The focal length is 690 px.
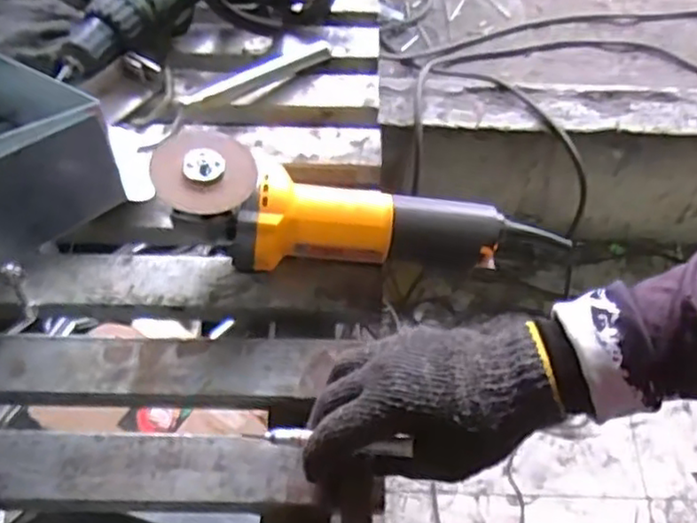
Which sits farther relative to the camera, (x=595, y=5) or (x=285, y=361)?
(x=595, y=5)

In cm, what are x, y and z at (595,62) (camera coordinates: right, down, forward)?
(58.4, -47.1, 163.7)

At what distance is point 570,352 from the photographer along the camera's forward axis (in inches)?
15.73

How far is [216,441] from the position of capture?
48.8 centimetres

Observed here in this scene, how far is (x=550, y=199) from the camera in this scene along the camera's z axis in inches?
57.37

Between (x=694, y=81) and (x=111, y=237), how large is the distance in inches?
54.84

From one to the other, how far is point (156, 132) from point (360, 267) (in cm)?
24.1

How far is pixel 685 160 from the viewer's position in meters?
1.421

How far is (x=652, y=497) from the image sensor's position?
131.3cm

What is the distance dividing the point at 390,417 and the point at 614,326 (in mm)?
138

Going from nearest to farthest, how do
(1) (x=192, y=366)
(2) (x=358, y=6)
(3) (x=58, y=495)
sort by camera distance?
(3) (x=58, y=495) < (1) (x=192, y=366) < (2) (x=358, y=6)

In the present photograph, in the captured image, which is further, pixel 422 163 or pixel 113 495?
pixel 422 163

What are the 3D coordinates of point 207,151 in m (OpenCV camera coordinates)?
(-0.103, -0.081, 0.506)

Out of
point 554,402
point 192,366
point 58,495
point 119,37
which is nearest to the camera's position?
point 554,402

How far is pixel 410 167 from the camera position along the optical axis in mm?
1397

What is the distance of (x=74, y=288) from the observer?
21.83 inches

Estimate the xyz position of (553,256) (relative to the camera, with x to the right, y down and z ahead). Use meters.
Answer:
(0.462, -0.011, 1.558)

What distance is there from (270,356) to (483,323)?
1075 millimetres

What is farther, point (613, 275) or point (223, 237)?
point (613, 275)

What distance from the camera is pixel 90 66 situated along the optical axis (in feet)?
2.132

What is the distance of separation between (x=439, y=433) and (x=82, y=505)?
0.249m

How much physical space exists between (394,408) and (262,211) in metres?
0.190

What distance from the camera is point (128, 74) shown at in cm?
67.7
